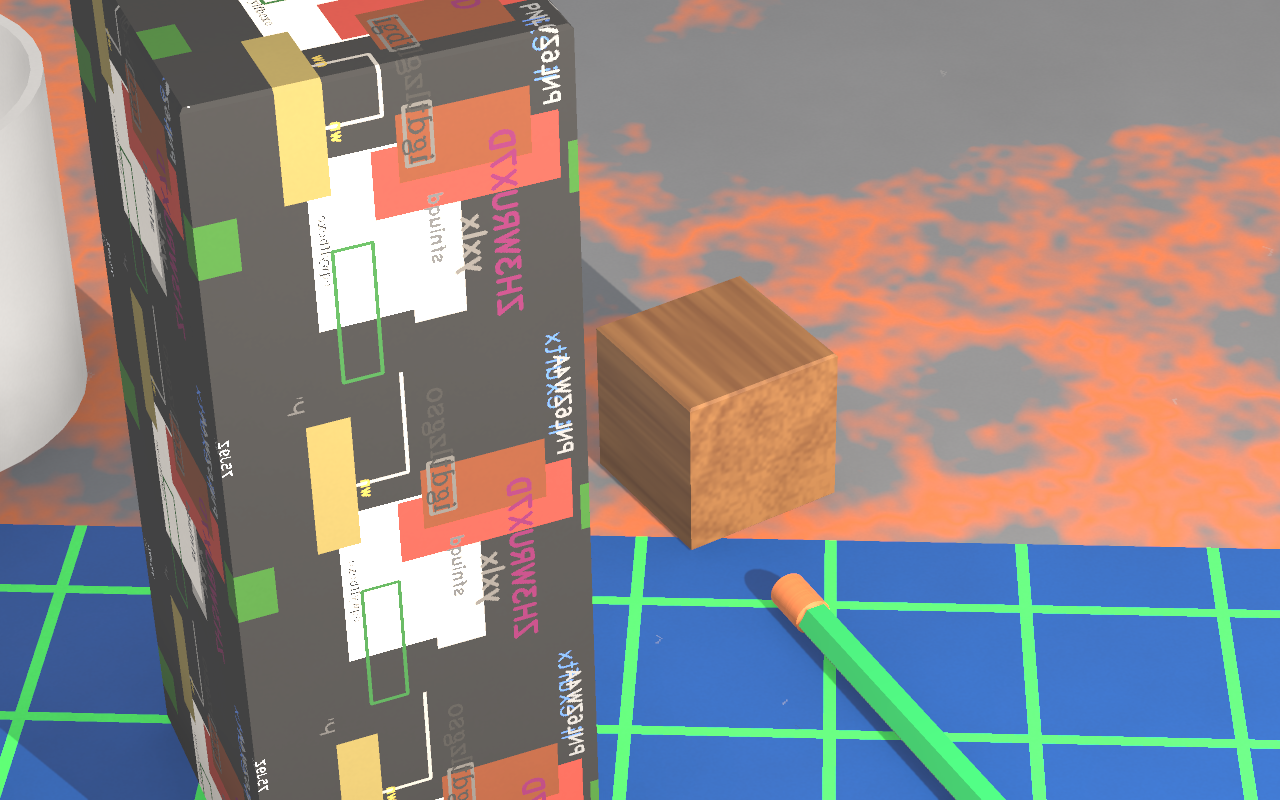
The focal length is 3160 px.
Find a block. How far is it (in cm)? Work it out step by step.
Pixel: (717, 411)
Edges: (678, 298), (759, 521)
Span in the image = √((759 − 678)² + (521 − 298)²) = 237 px
Actual span ≈ 5.5 cm
Depth = focal length × actual span / span in the image = 3160 × 5.5 / 237 = 73.3 cm
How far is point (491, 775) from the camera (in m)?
0.619
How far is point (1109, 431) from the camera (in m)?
0.760
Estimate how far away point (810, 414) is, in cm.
72.3
